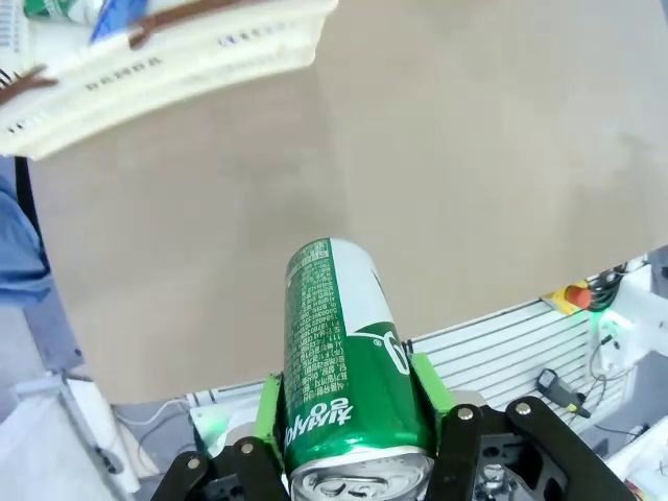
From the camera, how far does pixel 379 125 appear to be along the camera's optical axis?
17.09 inches

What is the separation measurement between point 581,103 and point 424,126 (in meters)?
0.320

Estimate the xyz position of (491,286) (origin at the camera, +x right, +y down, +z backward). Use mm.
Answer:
(237, 41, -519)

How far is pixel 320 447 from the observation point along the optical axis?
0.339ft

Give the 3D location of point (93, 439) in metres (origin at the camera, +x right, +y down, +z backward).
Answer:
(-0.948, 0.730, -1.193)

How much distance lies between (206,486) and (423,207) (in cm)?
42.6

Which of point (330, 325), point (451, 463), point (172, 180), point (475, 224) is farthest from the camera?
point (475, 224)

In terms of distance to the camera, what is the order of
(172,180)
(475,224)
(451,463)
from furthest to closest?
(475,224) → (172,180) → (451,463)

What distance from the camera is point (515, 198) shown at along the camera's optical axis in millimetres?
498

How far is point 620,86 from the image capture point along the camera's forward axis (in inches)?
20.15

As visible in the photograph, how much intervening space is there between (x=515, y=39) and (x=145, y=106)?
0.508 m

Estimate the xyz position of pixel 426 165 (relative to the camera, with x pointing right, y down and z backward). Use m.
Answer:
(0.123, -0.117, -0.457)

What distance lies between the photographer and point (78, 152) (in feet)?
1.180

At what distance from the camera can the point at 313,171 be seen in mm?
429

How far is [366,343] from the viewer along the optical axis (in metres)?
0.133

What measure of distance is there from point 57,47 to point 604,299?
108.3 centimetres

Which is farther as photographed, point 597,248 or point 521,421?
point 597,248

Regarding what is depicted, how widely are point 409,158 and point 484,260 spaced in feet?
0.604

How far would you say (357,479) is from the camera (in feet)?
0.337

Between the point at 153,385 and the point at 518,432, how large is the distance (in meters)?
0.454

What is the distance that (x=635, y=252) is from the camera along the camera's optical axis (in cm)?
59.8

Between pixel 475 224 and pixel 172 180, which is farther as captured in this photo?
pixel 475 224

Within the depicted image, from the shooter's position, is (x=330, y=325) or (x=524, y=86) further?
(x=524, y=86)
